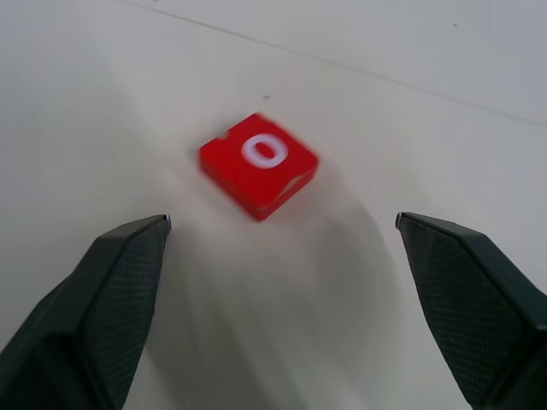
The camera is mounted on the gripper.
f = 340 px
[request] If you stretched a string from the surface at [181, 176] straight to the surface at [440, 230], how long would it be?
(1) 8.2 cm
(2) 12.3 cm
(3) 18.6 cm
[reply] 1
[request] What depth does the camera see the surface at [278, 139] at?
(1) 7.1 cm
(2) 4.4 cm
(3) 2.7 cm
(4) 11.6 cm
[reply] 4
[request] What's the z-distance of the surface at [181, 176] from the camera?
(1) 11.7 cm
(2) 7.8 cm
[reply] 1
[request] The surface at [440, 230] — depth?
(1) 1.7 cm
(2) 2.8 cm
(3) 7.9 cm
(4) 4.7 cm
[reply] 3
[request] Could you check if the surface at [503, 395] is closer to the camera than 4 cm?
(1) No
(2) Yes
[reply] 1
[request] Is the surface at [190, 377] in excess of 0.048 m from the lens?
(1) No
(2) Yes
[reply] 2
